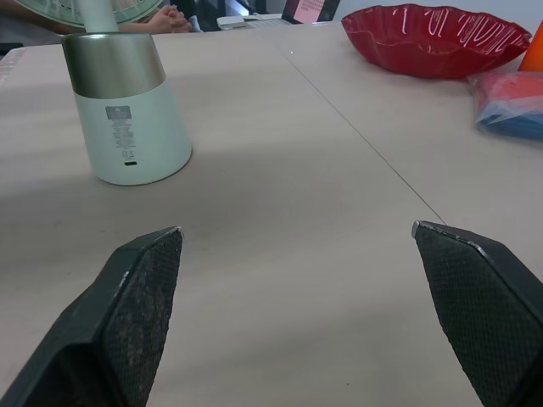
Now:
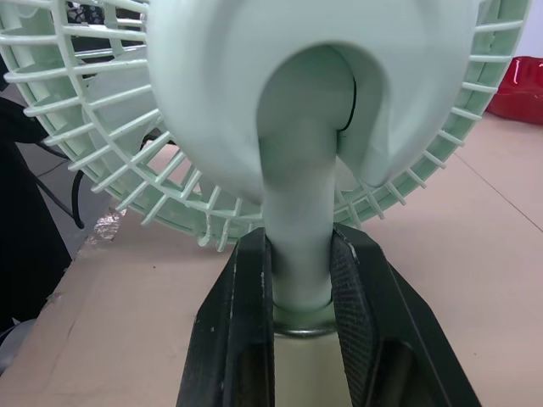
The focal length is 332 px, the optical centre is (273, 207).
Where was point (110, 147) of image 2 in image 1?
out of view
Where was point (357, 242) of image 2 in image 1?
on the gripper
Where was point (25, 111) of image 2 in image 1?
out of view
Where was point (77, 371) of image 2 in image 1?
out of view
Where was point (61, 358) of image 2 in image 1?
out of view
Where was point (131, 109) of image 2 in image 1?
out of view
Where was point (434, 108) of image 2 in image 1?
moved
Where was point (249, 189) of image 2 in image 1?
moved
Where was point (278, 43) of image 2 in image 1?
out of view
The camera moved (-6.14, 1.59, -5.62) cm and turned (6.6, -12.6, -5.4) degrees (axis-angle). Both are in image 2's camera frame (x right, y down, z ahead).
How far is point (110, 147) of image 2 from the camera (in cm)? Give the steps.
In image 1: out of view, so can't triangulate
Estimated depth ≈ 8.9 cm
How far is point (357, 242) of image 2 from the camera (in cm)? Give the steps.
In image 1: it moves with the camera, so can't triangulate
Estimated depth ≈ 7.5 cm
